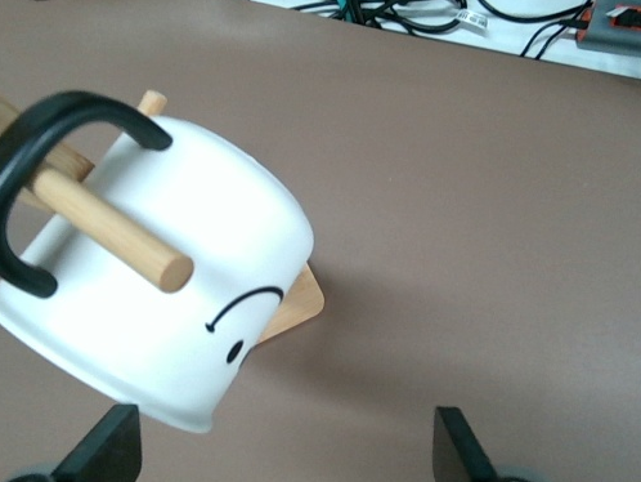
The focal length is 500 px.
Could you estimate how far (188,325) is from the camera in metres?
0.15

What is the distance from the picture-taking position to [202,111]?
18.74 inches

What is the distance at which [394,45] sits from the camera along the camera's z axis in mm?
483

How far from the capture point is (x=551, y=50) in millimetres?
488

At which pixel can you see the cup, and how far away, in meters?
(146,304), 0.149 meters

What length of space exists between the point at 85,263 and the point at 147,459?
0.33 metres

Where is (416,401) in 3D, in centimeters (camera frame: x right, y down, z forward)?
(8.1, 13.6, 42.2)

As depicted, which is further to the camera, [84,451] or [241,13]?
[241,13]

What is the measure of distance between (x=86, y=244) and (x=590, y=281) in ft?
1.38

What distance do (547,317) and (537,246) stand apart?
6.3 cm

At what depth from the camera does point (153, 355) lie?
5.89 inches

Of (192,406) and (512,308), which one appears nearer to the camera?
(192,406)

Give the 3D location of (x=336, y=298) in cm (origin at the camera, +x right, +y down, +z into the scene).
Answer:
(1.4, 5.0, 44.0)

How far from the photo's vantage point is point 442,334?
43.2cm

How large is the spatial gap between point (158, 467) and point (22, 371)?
0.15m

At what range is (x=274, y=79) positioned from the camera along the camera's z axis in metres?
0.48

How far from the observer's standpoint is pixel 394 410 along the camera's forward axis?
421 mm

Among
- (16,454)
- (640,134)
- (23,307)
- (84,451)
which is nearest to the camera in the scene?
(84,451)
